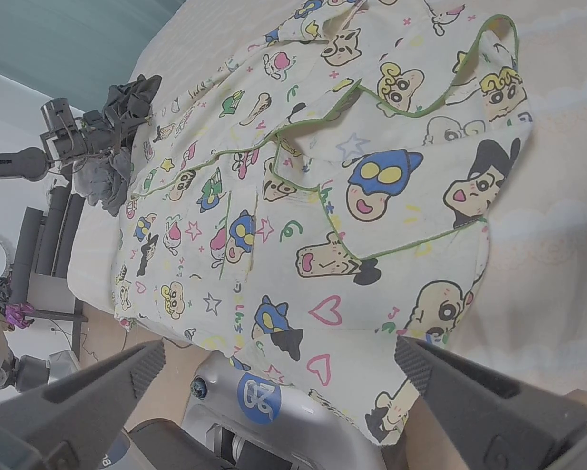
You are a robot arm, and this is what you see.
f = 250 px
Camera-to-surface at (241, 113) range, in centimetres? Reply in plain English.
It's 27.5 centimetres away.
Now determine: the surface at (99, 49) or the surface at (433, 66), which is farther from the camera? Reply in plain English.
The surface at (99, 49) is the more distant one.
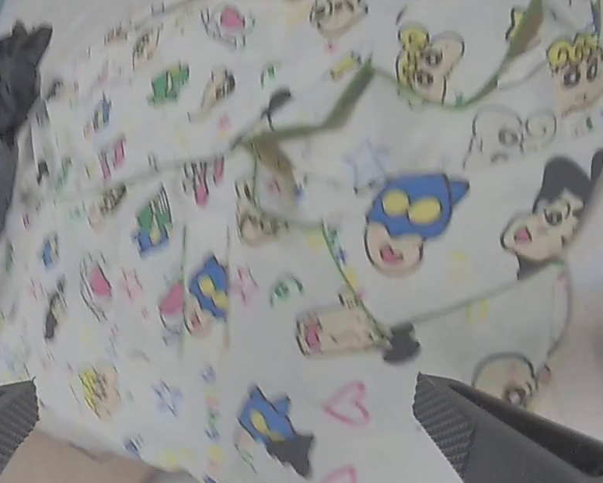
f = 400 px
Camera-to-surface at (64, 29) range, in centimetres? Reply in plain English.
It's 56.6 centimetres away.
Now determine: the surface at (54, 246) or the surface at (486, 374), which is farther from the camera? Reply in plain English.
The surface at (54, 246) is the more distant one.
